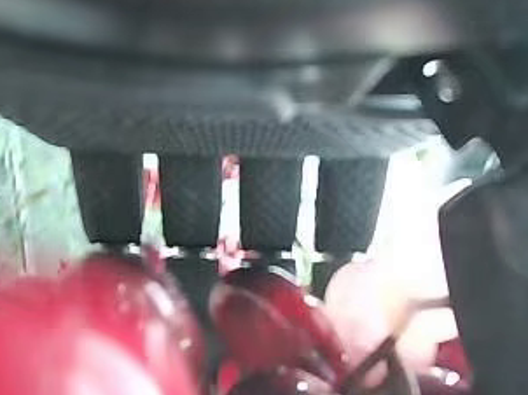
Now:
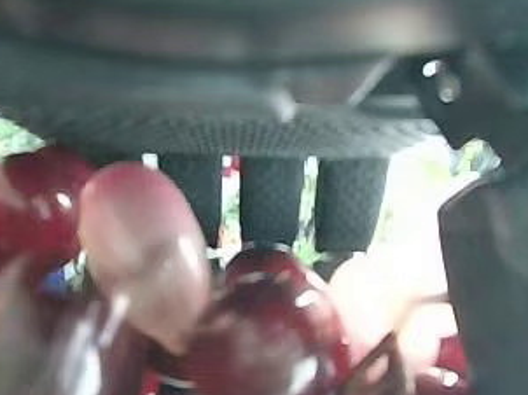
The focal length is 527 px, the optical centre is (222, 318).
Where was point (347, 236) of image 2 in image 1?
on the gripper
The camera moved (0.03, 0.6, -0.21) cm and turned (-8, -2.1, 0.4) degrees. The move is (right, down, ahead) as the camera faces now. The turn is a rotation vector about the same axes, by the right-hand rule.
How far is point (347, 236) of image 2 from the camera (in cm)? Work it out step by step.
In image 1: it moves with the camera, so can't triangulate
Depth ≈ 12.8 cm
